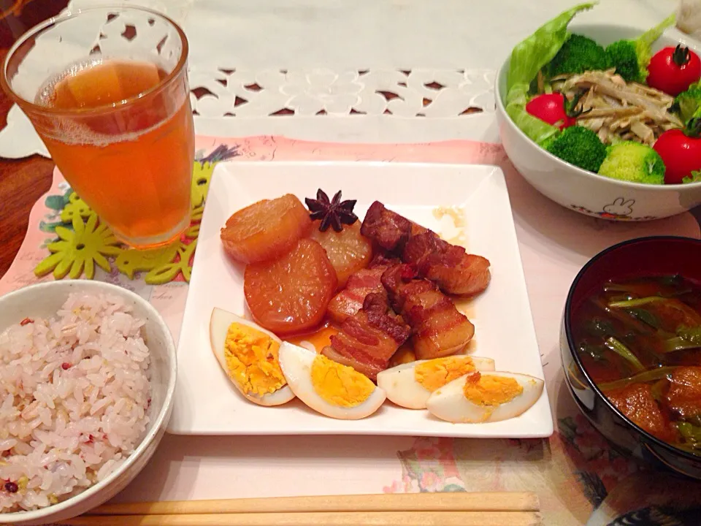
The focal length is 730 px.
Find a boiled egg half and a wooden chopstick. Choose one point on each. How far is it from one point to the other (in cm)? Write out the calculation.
Boiled egg half: at (485, 397), depth ~ 34.8 cm
Wooden chopstick: at (338, 502), depth ~ 32.7 cm
Difference across the image ~ 8.2 cm
Depth difference = 34.8 - 32.7 = 2.1 cm
Straight-line distance = sqrt(difference across the image**2 + depth difference**2) = sqrt(8.2**2 + 2.1**2) = 8.5 cm
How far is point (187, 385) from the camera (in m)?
0.360
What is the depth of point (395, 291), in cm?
39.1
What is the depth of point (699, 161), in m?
0.414
